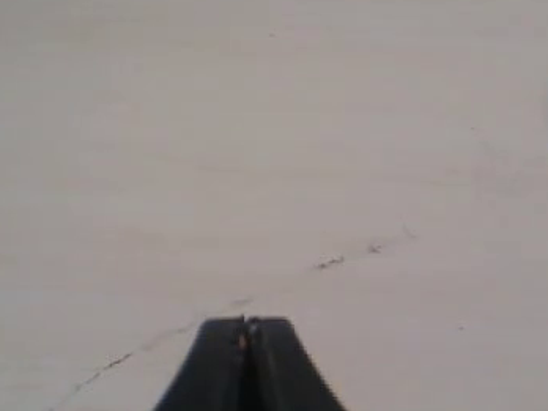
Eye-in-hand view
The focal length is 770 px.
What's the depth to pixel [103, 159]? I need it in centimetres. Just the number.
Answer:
45.6
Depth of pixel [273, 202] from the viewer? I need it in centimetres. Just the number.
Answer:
42.6
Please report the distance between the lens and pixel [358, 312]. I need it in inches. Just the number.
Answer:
14.3
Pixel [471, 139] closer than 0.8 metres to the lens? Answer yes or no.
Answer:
yes
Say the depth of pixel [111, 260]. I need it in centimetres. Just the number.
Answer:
38.8
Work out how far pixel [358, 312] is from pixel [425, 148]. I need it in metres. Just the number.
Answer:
0.144
